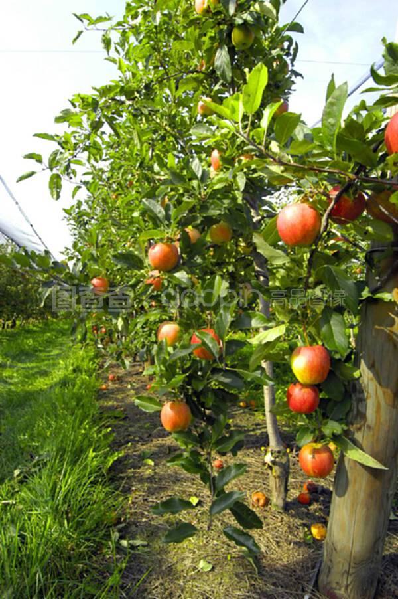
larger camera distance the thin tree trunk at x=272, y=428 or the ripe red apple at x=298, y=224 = thin tree trunk
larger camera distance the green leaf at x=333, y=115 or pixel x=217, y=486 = pixel x=217, y=486
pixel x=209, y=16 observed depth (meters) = 1.151
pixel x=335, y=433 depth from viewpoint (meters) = 0.954
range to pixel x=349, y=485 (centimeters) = 96.6
